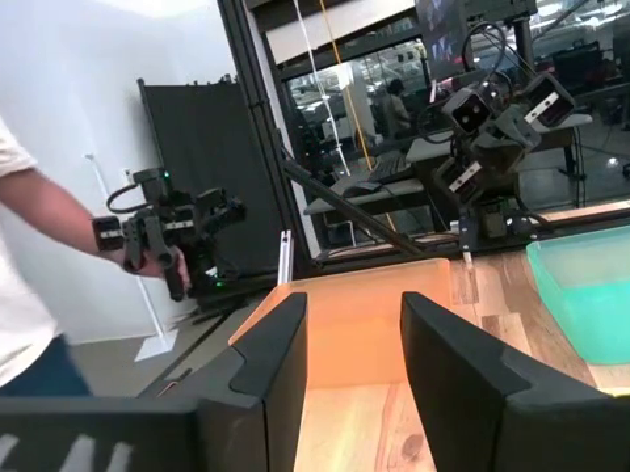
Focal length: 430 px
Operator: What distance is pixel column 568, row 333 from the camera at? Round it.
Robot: 44 centimetres.
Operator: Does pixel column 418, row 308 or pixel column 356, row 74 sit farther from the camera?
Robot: Pixel column 356, row 74.
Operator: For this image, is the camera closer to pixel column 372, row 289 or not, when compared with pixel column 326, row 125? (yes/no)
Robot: Yes.
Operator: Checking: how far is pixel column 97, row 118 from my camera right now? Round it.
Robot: 295 centimetres.
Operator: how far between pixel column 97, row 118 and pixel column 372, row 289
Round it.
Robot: 296 centimetres.
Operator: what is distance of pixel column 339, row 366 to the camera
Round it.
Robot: 50 centimetres.
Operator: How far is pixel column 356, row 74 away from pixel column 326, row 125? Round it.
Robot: 53 centimetres.
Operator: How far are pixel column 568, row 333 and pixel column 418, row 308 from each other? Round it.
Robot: 43 centimetres.
